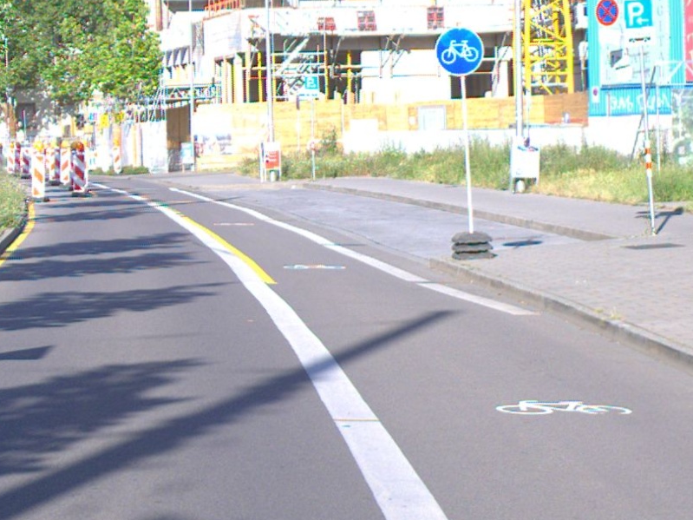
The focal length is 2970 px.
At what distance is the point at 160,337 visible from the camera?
22.8 metres

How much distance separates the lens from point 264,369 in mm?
19962

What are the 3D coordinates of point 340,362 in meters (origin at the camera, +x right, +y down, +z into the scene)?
(-0.04, 0.69, 20.35)

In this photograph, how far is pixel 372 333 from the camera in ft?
77.8

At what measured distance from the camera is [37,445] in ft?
48.7

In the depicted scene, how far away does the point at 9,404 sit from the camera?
55.9ft

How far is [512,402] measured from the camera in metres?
17.8

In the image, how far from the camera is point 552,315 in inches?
1031

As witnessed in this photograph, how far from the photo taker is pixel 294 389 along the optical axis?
725 inches

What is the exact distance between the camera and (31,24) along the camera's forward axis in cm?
7186

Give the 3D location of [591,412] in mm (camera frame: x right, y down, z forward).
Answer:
(1401, 867, 17106)
